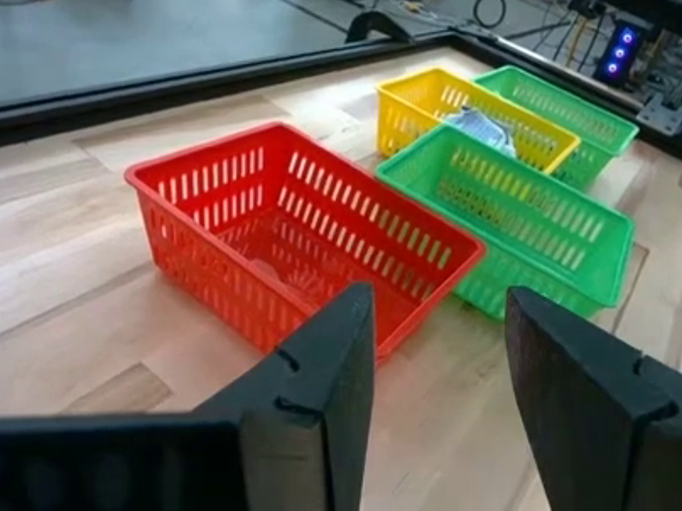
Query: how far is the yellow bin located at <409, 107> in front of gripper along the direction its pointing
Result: 0.354 meters or so.
